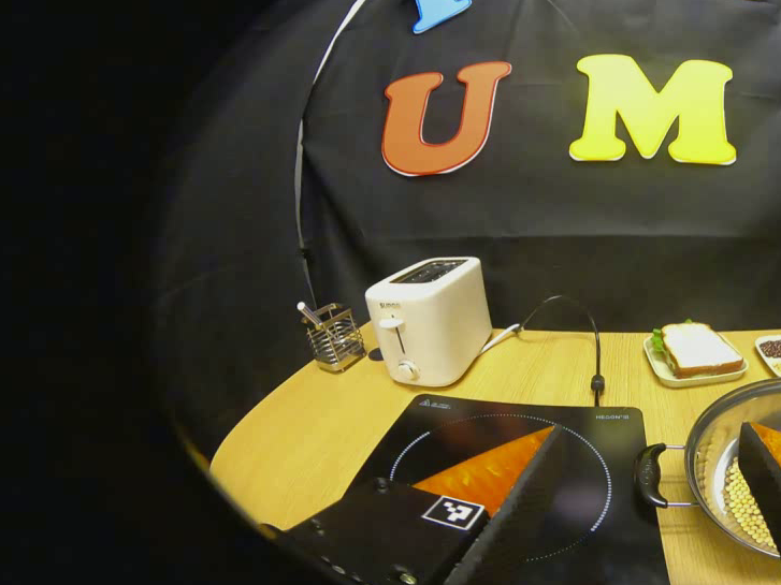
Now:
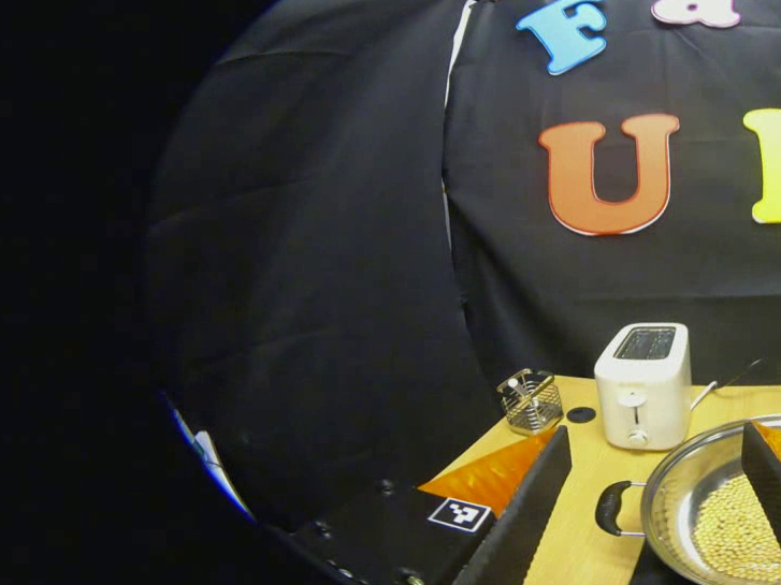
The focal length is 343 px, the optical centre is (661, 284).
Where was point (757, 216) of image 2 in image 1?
[575, 153]
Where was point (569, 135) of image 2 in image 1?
[411, 85]
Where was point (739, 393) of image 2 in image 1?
[541, 338]
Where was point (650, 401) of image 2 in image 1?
[409, 325]
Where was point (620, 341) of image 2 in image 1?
[408, 271]
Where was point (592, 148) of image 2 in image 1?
[428, 96]
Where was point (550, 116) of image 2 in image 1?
[400, 70]
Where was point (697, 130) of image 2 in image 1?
[529, 75]
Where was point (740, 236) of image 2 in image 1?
[559, 176]
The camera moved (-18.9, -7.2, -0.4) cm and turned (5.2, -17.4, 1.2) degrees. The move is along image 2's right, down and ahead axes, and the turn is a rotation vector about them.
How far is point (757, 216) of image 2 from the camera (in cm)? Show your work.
Match in image 1: (575, 153)
Lens distortion: too large to triangulate
Depth ≈ 70.4 cm
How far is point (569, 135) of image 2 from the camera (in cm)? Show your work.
Match in image 1: (411, 85)
Lens distortion: too large to triangulate
Depth ≈ 69.2 cm
